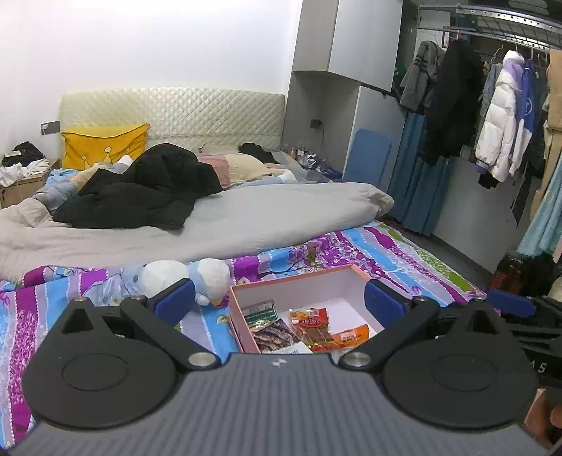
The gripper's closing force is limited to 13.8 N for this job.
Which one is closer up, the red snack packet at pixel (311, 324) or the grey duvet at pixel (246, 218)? Pretty sure it's the red snack packet.
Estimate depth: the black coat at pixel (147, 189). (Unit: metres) Looks like 0.846m.
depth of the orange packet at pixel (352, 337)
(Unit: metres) The camera is 0.539m from the orange packet at pixel (352, 337).
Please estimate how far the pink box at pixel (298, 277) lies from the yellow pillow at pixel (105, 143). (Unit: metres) Estimated: 1.581m.
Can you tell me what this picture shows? A bedroom with a bed covered in bedding and clothes, an open box of packets on a colourful striped cover, and a dark two-part gripper in the foreground.
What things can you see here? Bed, pillow, clothes, open box, packets, hanging coats, cabinet, gripper
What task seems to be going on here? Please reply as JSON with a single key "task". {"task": "handling packets in an open box on a bed"}
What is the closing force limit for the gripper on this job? The closing force limit is 13.8 N.
